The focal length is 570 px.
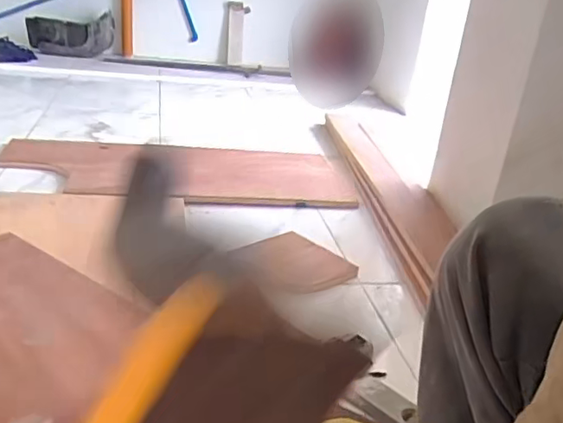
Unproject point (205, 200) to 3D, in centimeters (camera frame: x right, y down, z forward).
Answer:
(-18.5, -2.7, 138.7)

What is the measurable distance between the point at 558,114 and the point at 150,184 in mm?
949

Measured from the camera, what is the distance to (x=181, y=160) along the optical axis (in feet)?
4.820

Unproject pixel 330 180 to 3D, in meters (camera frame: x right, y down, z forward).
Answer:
(0.130, -0.082, 1.512)

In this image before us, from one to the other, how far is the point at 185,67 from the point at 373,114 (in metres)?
0.857

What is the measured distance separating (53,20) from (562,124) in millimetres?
1955

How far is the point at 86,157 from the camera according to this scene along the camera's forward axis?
4.863ft

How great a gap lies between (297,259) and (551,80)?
66.6 centimetres

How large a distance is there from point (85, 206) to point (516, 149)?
0.957 meters

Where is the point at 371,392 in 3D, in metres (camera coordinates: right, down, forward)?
(0.131, 0.263, 0.836)

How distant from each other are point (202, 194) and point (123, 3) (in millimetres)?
1373

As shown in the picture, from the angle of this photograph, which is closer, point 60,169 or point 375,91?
point 60,169

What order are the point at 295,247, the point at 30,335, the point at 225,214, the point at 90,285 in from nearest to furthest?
the point at 30,335 → the point at 90,285 → the point at 295,247 → the point at 225,214

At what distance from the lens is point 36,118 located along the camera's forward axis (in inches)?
73.64

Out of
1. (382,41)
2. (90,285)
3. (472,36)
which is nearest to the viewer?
(90,285)

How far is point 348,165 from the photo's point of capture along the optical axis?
1576 millimetres

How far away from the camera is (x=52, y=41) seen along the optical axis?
7.840ft

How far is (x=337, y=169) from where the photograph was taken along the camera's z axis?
1.568 meters

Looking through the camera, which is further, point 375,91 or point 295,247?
point 375,91

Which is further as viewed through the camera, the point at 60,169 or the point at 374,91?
the point at 374,91

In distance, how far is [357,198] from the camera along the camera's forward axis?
1482mm

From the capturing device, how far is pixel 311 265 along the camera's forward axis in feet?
3.785

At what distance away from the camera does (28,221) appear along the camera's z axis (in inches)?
44.44
